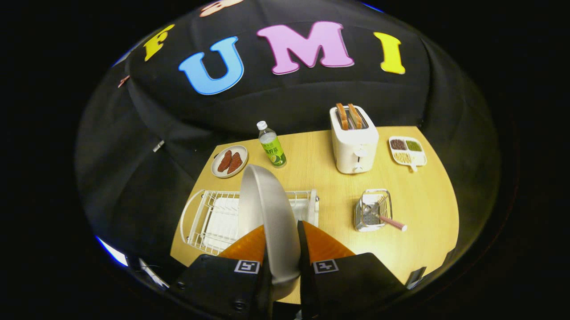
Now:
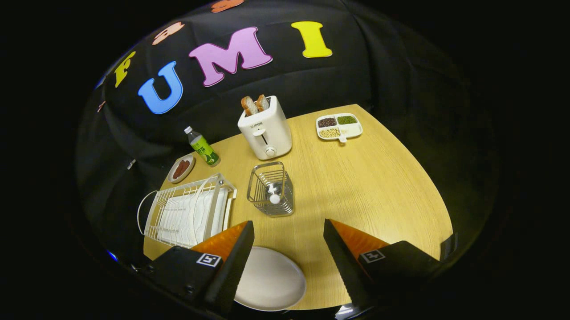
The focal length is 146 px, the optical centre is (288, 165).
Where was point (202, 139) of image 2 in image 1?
[276, 138]
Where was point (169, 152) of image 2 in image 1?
[208, 136]
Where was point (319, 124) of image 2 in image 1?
[392, 145]
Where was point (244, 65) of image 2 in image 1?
[324, 61]
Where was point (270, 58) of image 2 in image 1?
[351, 62]
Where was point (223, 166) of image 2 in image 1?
[294, 170]
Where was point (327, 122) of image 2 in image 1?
[398, 144]
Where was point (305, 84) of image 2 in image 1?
[376, 96]
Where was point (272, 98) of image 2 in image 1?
[360, 110]
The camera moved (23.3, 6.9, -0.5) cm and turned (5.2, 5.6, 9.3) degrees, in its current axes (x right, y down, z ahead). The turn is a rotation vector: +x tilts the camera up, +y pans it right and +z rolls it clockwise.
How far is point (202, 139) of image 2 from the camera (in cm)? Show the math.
Match in image 1: (276, 138)
Lens distortion: too large to triangulate
Depth: about 48.9 cm
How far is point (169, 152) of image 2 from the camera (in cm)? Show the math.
Match in image 1: (208, 136)
Lens distortion: too large to triangulate
Depth: about 78.6 cm
